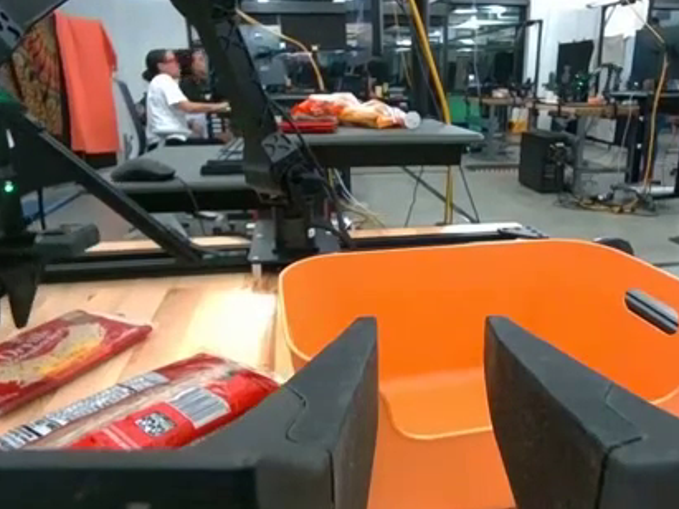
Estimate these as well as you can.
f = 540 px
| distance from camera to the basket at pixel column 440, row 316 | 0.4 m |
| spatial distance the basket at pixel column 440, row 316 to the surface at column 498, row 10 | 5.5 m |
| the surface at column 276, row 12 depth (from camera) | 4.5 m |
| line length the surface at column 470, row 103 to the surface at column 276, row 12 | 2.0 m |
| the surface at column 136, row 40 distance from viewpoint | 4.8 m |
